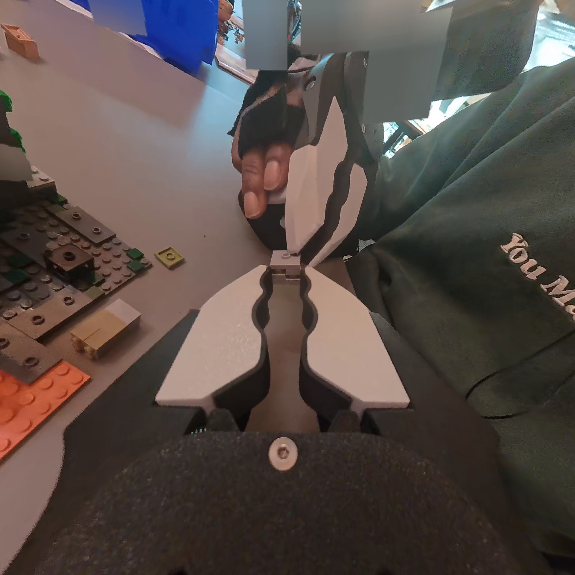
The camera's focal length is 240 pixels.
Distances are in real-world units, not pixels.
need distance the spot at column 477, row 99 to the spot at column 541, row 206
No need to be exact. Roughly 451 cm in a straight line.
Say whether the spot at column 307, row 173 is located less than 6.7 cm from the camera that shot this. No.
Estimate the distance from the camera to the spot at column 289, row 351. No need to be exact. Maybe 21 cm.
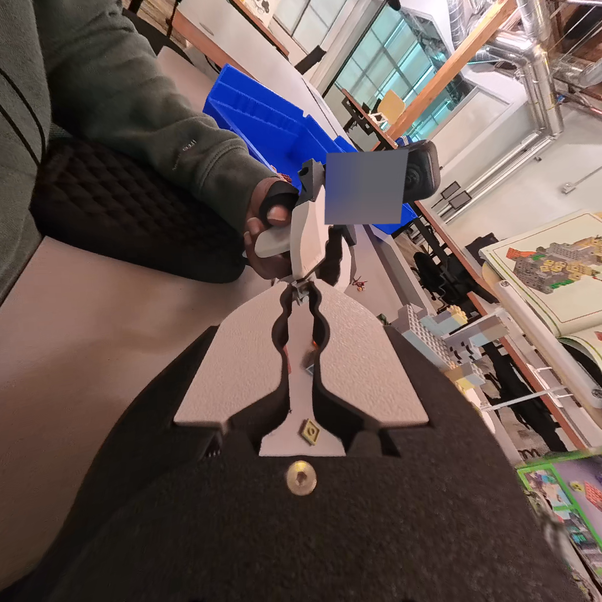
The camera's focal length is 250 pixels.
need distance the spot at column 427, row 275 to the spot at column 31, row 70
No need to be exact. Roughly 255 cm in a straight line.
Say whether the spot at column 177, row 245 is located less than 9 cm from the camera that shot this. No.
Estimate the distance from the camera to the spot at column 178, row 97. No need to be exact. Maybe 25 cm.
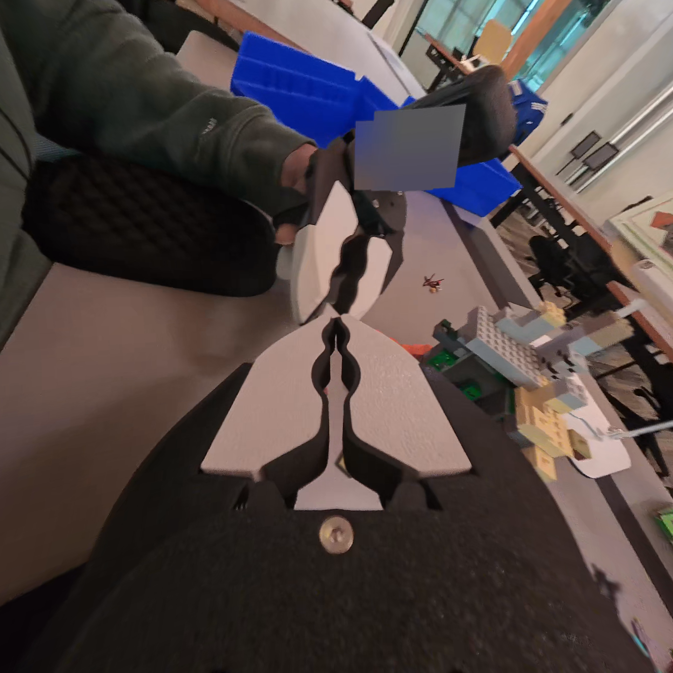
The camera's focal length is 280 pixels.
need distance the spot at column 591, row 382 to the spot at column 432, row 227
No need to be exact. Roughly 40 cm in a straight line.
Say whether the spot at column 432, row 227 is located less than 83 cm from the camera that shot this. Yes.
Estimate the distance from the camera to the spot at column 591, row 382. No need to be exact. Maybe 50 cm.
